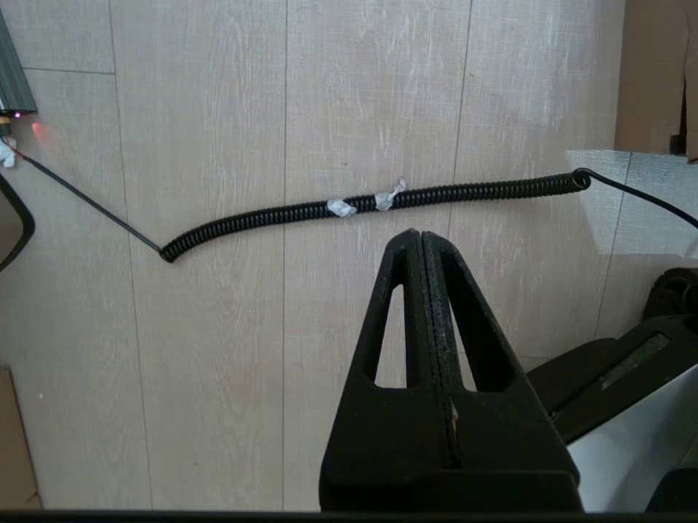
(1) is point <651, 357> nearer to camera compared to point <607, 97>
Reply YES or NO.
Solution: YES
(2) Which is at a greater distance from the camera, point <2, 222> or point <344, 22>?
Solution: Point <2, 222>
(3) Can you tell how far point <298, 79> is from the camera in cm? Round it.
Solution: Approximately 57 centimetres
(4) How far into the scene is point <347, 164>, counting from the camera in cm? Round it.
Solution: Approximately 59 centimetres
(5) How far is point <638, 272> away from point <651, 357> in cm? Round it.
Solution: Approximately 24 centimetres
